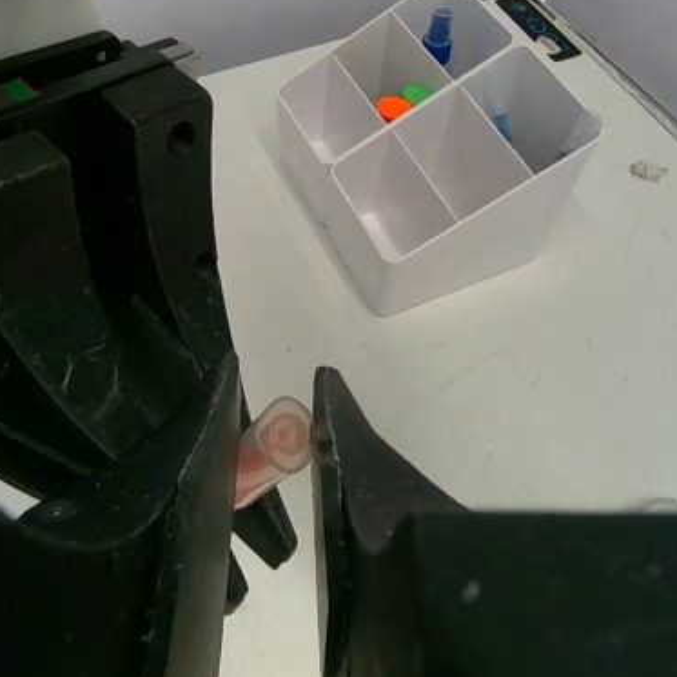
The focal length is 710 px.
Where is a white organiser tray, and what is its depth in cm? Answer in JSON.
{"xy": [454, 251], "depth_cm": 45.5}
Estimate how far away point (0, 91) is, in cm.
11.8
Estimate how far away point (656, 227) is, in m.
0.529
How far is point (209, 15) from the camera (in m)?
0.680
